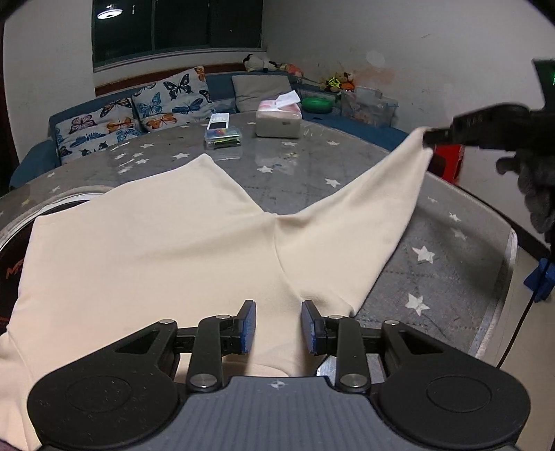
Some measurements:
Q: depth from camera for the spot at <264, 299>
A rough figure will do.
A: 7 inches
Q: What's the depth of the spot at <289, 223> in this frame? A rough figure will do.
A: 9 inches
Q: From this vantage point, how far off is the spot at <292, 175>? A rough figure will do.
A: 14 inches
